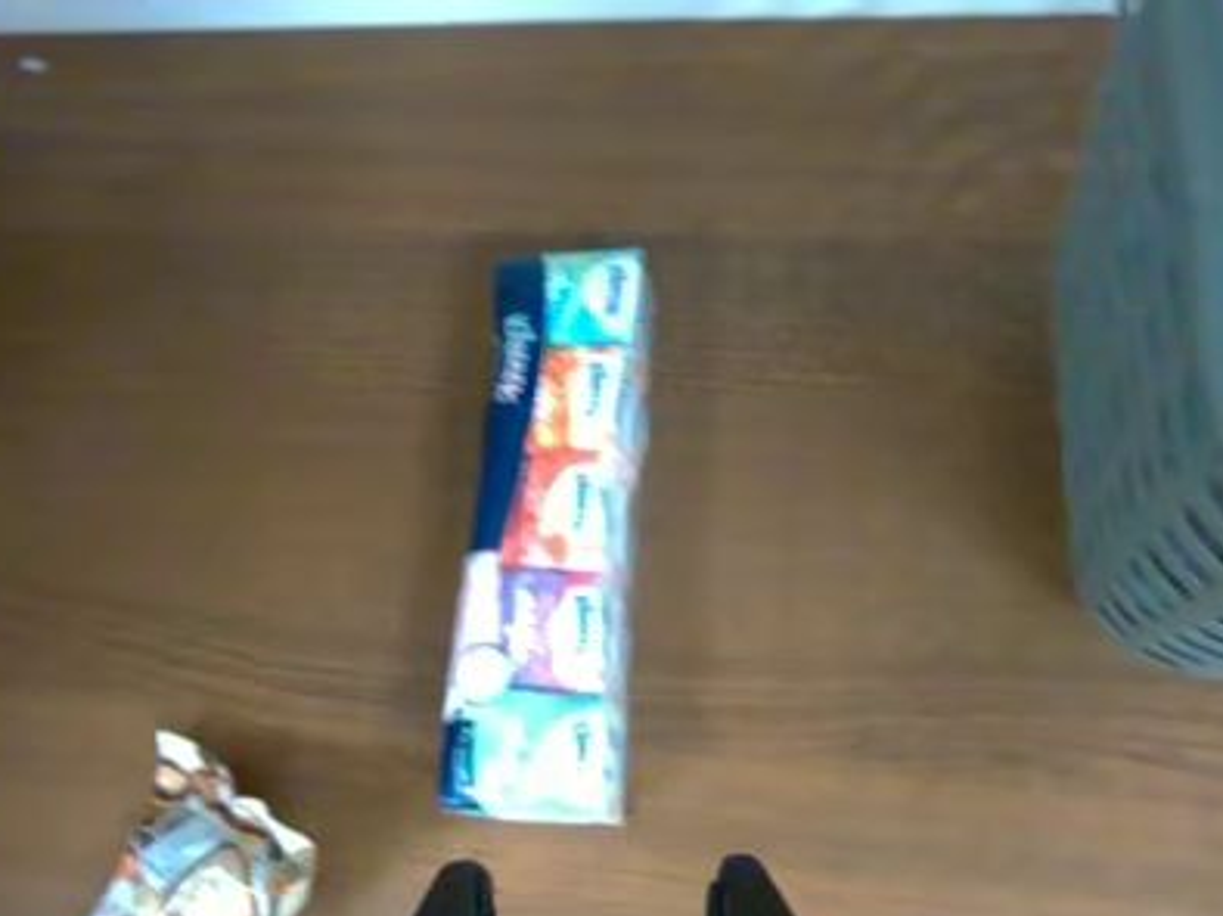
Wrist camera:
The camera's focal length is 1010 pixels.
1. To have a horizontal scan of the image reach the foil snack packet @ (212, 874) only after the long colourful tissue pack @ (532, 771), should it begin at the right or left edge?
Right.
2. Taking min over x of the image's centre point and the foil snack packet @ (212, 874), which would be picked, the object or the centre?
The object.
